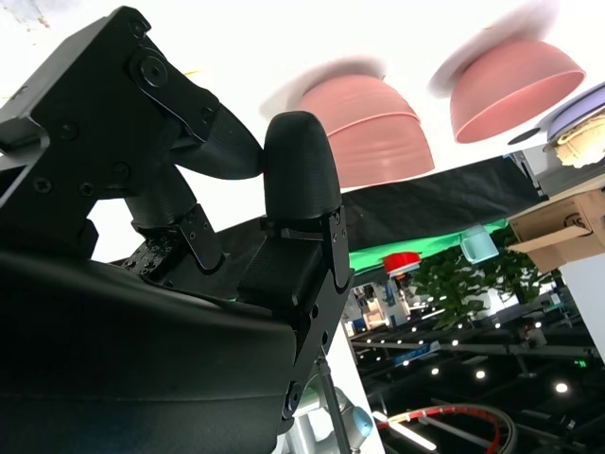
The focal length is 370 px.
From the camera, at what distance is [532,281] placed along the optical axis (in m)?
3.808

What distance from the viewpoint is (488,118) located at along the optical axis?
0.407m

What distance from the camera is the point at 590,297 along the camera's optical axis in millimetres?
2191

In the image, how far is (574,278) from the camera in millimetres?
2243

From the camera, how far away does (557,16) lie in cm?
34.0

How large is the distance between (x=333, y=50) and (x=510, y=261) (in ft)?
13.299

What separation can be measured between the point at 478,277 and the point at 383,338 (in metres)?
2.760

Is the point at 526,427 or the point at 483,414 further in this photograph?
the point at 483,414

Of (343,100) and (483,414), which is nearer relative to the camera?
(343,100)

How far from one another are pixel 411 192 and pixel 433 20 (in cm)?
68.2

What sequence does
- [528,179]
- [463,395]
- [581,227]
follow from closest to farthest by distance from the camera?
[528,179], [581,227], [463,395]

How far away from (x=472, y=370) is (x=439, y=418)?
1.008m

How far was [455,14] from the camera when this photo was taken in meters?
0.284

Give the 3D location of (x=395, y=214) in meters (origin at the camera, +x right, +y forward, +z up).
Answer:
(0.222, 0.916, 0.039)

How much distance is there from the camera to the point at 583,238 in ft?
6.006

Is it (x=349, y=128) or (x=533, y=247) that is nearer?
(x=349, y=128)

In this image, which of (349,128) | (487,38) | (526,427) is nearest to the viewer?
(349,128)

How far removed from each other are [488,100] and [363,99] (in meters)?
0.117

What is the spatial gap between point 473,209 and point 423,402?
16.697 ft

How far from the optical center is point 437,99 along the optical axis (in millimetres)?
426

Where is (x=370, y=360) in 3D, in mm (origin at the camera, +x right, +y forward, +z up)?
(1039, 5946, -2091)

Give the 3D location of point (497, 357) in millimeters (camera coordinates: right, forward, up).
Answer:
(2683, 5144, -1769)

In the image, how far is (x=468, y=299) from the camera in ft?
12.565
